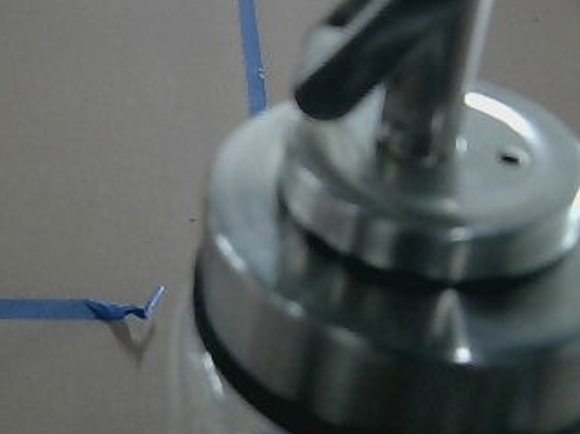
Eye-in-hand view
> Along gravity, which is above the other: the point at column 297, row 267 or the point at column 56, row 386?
The point at column 297, row 267.
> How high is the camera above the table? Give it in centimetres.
22.5 centimetres.
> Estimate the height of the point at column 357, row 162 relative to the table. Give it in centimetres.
16.1 centimetres.
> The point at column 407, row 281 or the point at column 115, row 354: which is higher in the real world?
The point at column 407, row 281.
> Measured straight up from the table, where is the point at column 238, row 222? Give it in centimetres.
15.1 centimetres.
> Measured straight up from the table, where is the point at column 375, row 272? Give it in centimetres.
15.3 centimetres.
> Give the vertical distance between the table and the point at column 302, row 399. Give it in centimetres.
13.7 centimetres.
